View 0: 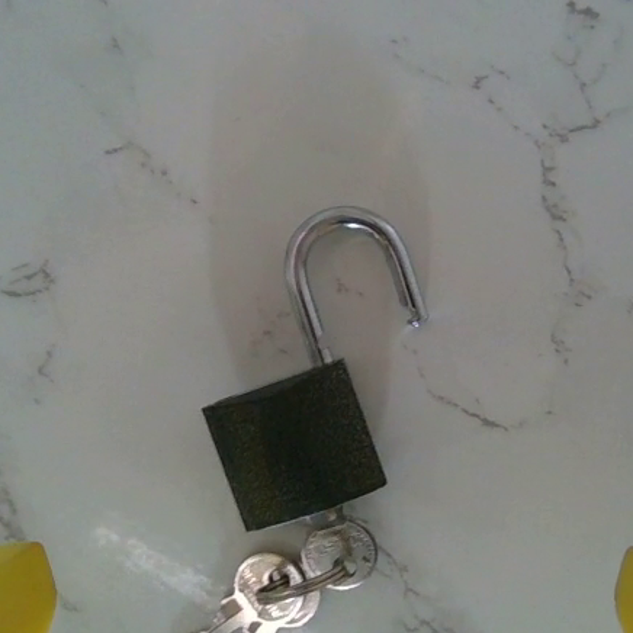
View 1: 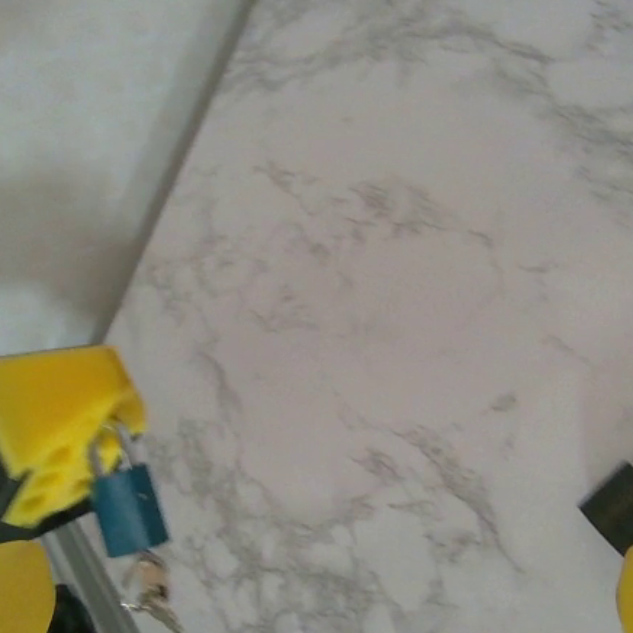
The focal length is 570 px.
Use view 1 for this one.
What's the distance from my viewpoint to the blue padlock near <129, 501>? Relative to the camera, the blue padlock near <129, 501> sits at a depth of 16.4 centimetres.
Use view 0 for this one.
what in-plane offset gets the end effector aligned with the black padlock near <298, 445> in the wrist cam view The planar move that aligns the end effector with the black padlock near <298, 445> is 0.7 centimetres to the left and 0.6 centimetres up.
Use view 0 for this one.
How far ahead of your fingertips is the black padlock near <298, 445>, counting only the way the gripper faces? Depth-wise, along the approach, the black padlock near <298, 445> lies in front of the fingers by 2.8 centimetres.
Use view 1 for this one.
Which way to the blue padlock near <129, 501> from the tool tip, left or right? The blue padlock near <129, 501> lies to the gripper's left.
